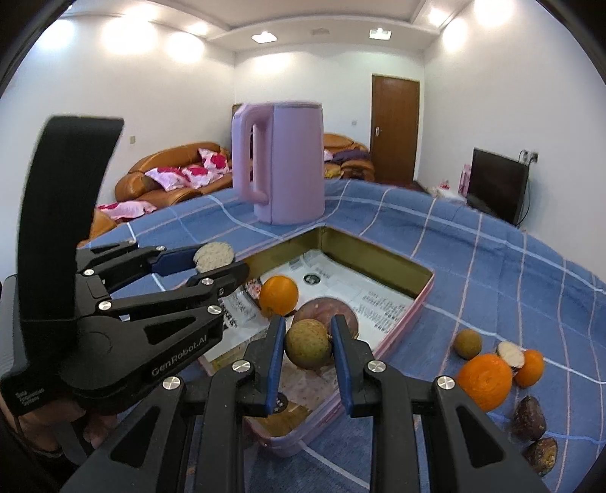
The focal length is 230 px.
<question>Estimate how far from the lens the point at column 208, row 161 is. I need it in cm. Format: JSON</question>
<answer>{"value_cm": 259.7}</answer>
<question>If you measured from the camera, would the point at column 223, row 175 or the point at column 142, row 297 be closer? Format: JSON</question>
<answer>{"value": "point at column 142, row 297"}</answer>
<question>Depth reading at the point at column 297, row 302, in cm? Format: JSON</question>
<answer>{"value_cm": 21.2}</answer>
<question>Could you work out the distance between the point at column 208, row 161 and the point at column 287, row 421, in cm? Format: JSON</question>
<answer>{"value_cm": 308.4}</answer>
